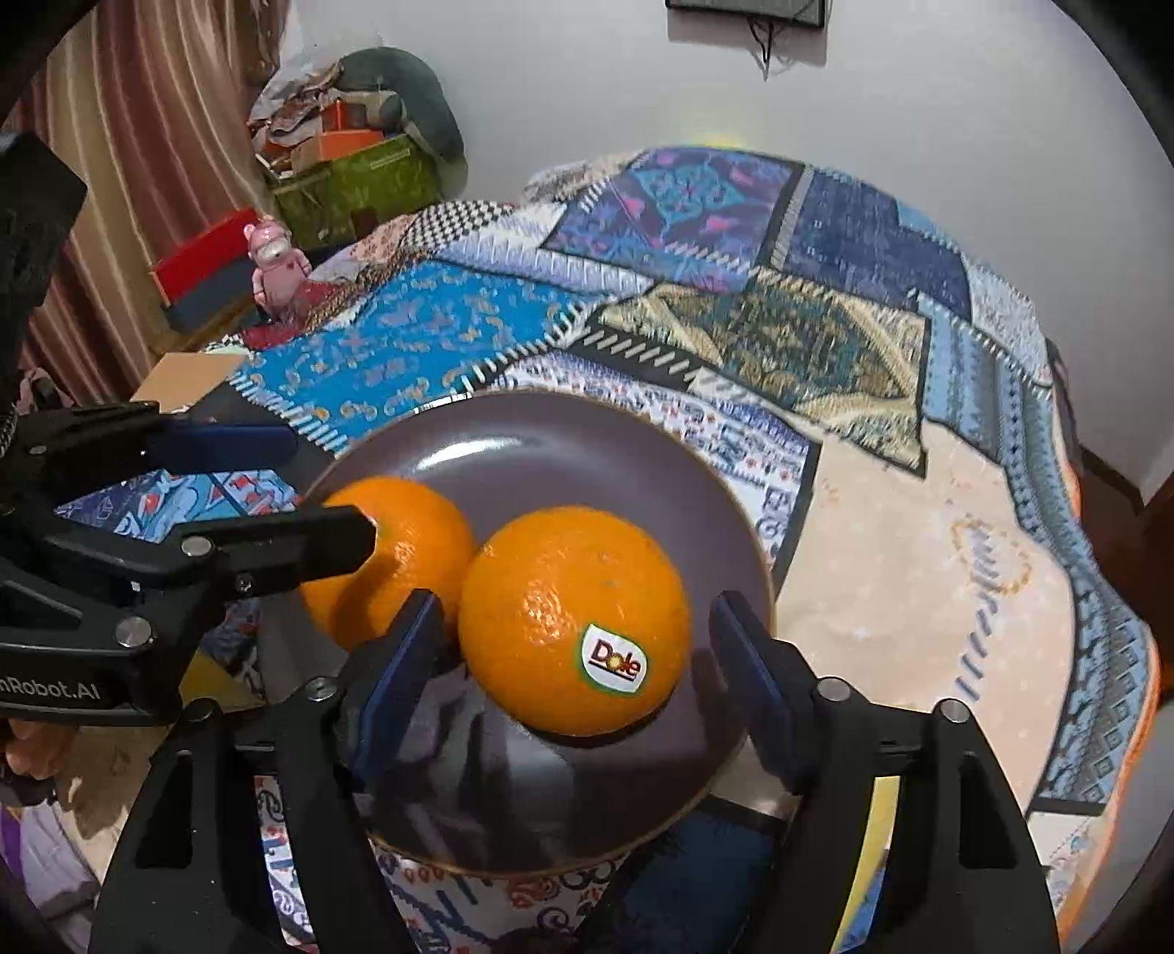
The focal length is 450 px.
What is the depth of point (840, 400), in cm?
25.9
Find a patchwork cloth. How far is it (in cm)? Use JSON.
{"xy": [858, 376], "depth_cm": 28.0}
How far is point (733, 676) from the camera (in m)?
0.09
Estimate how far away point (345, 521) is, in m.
0.10
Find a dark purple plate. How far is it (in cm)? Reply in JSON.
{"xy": [478, 796], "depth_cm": 12.0}
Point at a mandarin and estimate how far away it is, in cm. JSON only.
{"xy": [572, 627], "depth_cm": 10.4}
